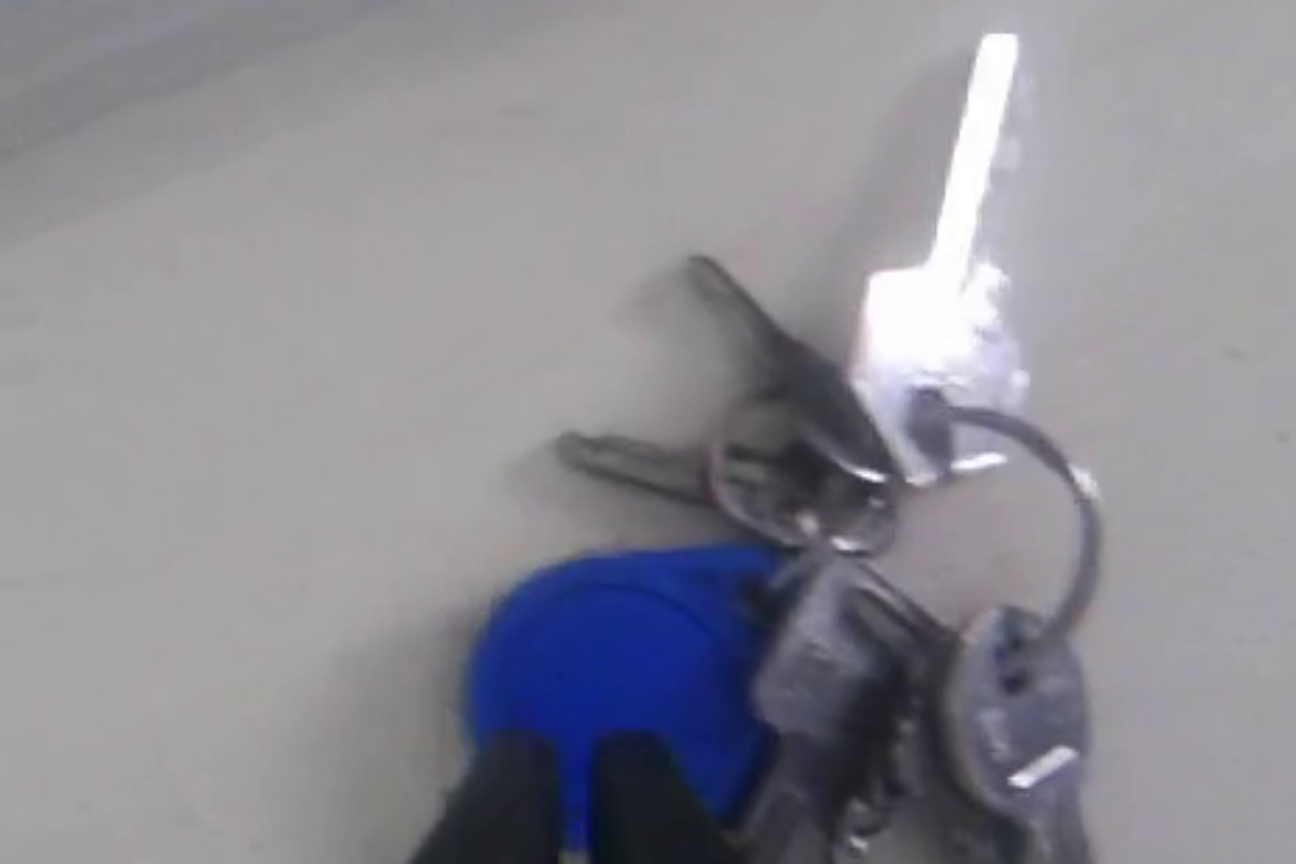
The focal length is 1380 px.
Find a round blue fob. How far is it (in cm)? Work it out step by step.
Pixel: (610, 671)
Edge pixels: (461, 697), (753, 697)
Apparent size = 753 − 461 = 292 px
Actual size ≈ 3.0 cm
Distance from the camera = focal length × actual size / apparent size = 1380 × 3.0 / 292 = 14.2 cm
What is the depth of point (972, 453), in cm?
16.0
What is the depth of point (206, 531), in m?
0.151
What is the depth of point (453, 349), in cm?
15.6
